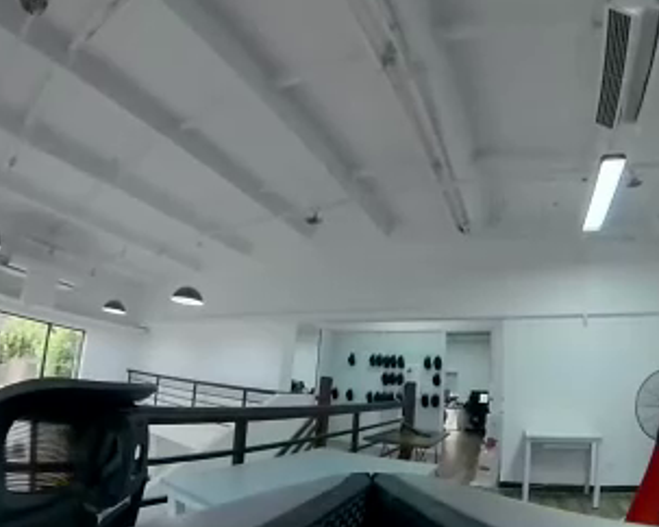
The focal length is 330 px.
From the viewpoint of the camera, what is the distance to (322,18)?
7.404 feet

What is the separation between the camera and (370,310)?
4.781m

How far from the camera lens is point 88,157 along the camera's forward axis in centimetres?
381.9

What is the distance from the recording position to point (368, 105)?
2959mm

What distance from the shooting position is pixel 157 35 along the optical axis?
8.164 ft

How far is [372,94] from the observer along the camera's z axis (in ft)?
9.314

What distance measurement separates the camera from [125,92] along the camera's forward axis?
9.543 ft

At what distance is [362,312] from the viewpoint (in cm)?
482.5
